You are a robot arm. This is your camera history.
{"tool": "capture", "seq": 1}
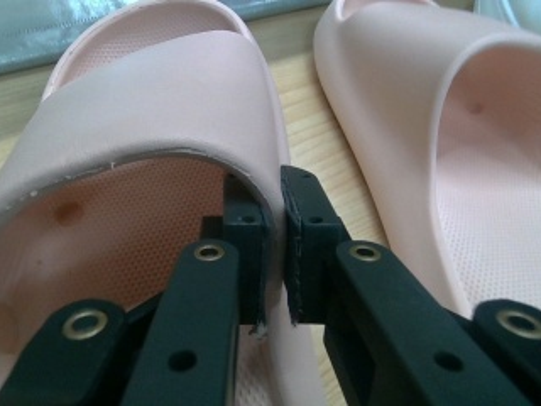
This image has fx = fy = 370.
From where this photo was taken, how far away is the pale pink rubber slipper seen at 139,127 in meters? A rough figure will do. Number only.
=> 0.09
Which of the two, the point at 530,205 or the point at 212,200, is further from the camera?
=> point at 530,205
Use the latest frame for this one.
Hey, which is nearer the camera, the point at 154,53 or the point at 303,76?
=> point at 154,53
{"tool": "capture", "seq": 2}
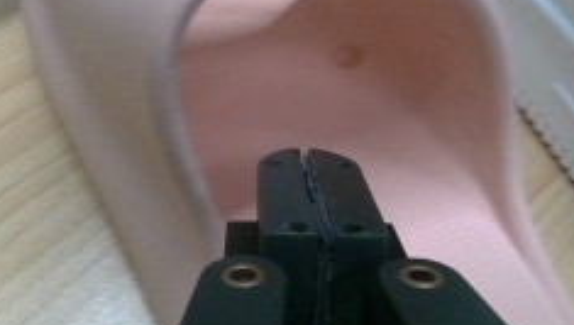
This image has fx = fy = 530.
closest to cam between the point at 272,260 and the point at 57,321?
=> point at 272,260
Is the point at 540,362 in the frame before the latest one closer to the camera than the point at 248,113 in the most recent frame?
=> yep
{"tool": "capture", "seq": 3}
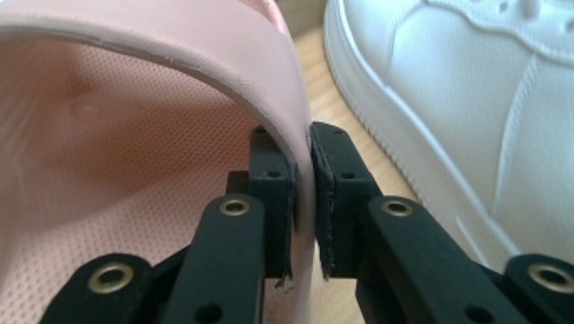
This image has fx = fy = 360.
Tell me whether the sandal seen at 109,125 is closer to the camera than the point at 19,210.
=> nope
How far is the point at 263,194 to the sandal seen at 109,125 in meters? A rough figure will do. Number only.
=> 0.09
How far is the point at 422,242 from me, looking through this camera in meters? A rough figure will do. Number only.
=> 0.06
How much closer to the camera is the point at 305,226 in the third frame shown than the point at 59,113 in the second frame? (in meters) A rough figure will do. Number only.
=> 0.06
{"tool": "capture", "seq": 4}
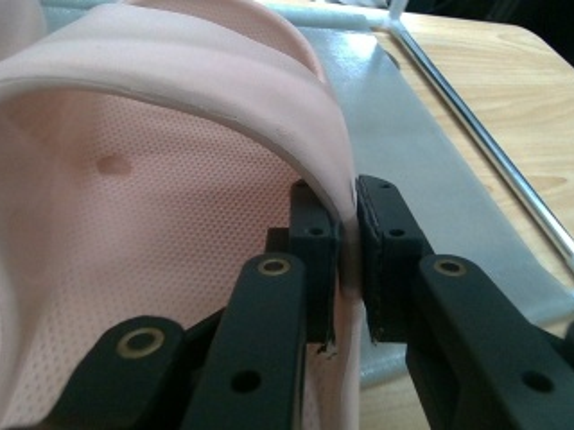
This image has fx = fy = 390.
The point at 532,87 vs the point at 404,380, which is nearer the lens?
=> point at 404,380
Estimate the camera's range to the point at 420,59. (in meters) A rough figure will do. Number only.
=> 0.30
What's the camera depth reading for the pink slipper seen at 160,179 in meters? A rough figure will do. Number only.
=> 0.14
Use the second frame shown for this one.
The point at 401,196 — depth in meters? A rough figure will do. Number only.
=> 0.14
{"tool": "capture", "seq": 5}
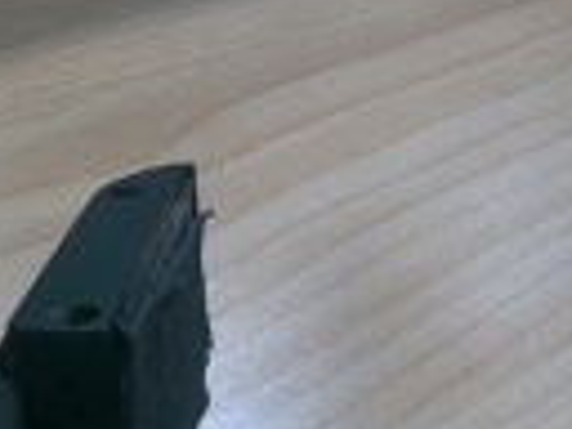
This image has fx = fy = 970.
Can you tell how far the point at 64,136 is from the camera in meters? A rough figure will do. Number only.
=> 0.18
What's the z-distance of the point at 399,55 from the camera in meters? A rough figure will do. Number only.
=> 0.21
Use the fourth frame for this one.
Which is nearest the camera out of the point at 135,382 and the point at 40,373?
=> point at 135,382
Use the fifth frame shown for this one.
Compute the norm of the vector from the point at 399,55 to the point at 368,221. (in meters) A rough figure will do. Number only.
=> 0.05
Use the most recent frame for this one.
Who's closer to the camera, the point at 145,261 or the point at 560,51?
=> point at 145,261
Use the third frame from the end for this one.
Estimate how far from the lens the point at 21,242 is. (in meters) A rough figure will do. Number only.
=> 0.11
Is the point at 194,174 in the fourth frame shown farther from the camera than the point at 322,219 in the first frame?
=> yep
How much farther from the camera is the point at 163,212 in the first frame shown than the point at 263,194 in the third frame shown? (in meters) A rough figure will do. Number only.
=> 0.06
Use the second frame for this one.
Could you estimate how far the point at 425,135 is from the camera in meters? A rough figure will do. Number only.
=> 0.15
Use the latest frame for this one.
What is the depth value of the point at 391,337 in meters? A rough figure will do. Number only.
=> 0.17
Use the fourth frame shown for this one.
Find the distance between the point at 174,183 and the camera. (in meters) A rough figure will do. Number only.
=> 0.14
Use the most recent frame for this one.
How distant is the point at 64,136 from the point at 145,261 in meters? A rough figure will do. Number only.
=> 0.10
